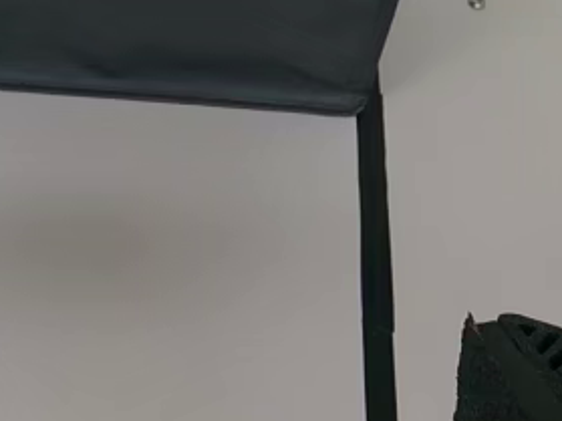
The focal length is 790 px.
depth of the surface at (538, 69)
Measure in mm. About 594 millimetres
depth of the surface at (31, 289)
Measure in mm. About 462 millimetres
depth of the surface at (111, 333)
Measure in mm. About 453 millimetres
